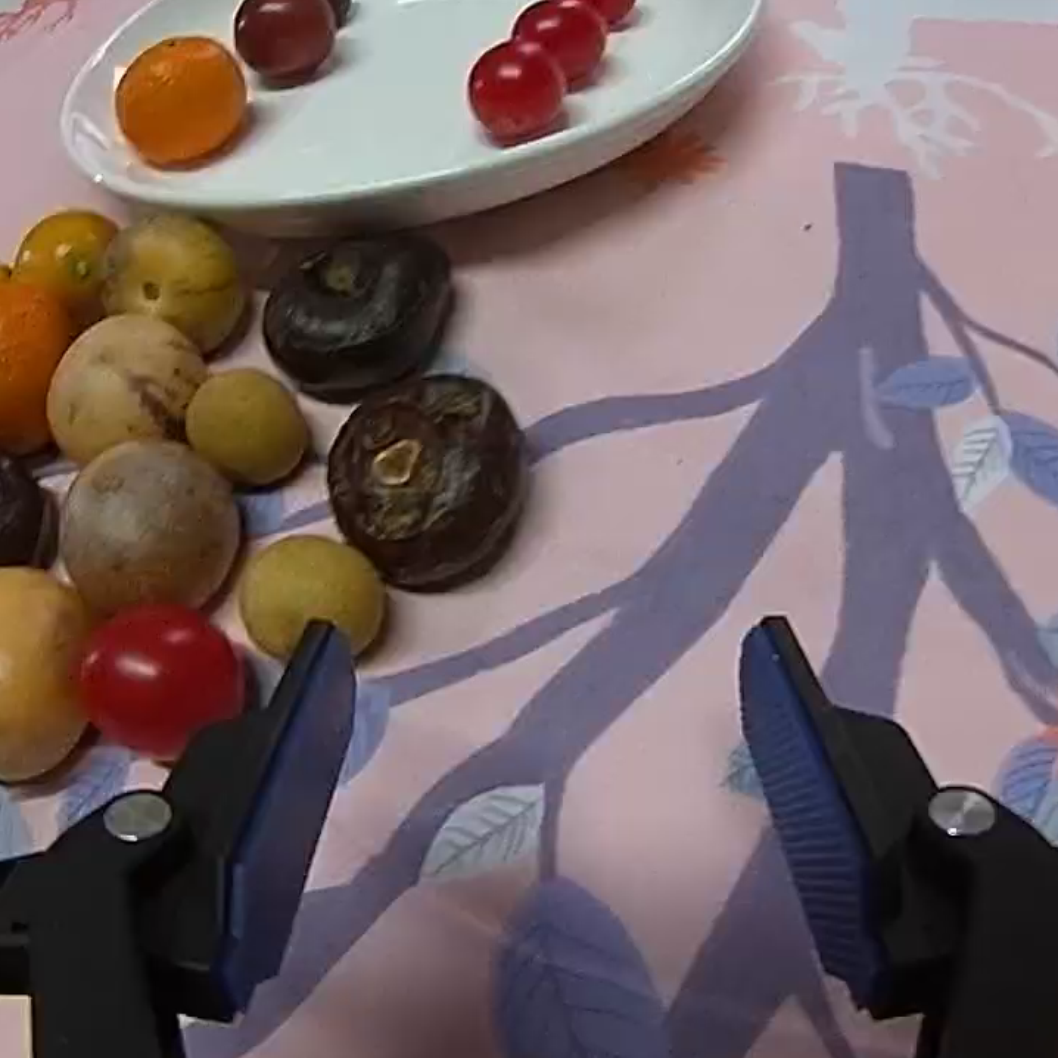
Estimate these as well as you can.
Determine the physical width of the dark brown fruit near (428, 476). Measure in mm. Tell me briefly.
About 41 mm.
depth of the orange near (181, 90)
Measure in mm. Tell me briefly.
That's 267 mm.
which one is more distant the dark brown fruit near (428, 476) or the white plate
Tell me briefly.
Probably the white plate.
How far apart, point to point, are the small red tomato near (158, 669) and the dark brown fruit near (428, 476) (mm)? Tell me briefly.
I get 64 mm.
